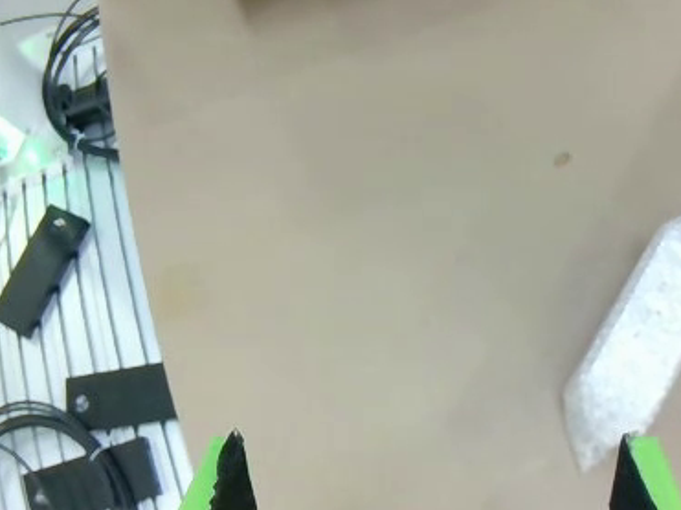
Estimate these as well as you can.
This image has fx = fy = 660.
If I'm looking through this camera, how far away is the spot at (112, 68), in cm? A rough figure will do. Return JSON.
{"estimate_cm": 63}
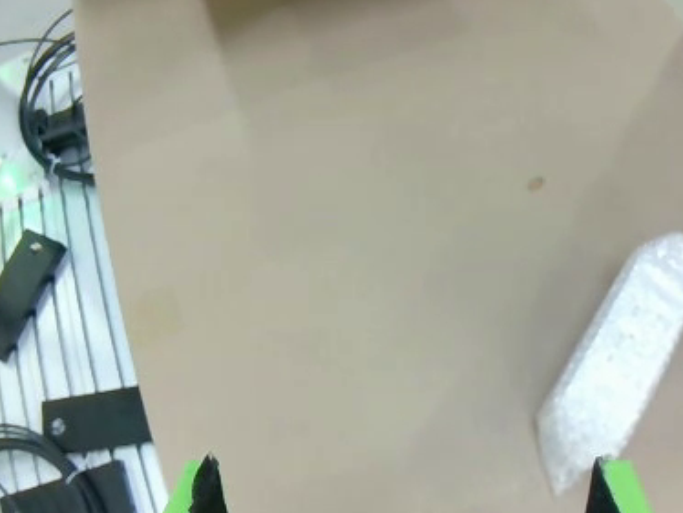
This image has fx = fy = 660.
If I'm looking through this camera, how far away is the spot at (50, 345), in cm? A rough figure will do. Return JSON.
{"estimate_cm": 67}
